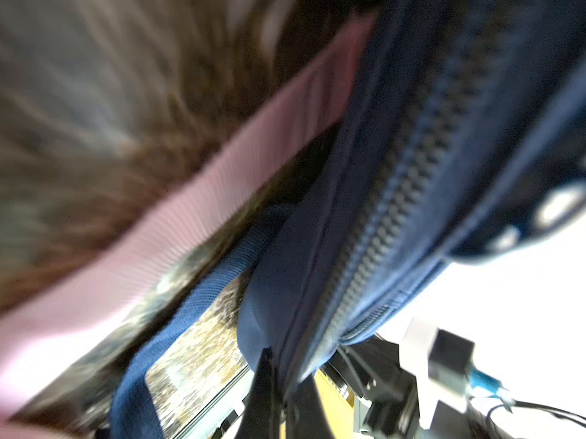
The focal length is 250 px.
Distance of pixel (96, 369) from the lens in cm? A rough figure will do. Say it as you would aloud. Seven centimetres
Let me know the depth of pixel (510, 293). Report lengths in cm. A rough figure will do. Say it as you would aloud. Fifty-five centimetres
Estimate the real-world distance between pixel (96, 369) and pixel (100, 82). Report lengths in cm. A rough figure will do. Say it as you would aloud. Eight centimetres
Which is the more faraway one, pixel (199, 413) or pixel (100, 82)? Pixel (199, 413)
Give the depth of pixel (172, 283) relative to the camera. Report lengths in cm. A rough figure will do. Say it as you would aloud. Eight centimetres
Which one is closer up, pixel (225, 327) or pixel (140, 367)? Pixel (140, 367)
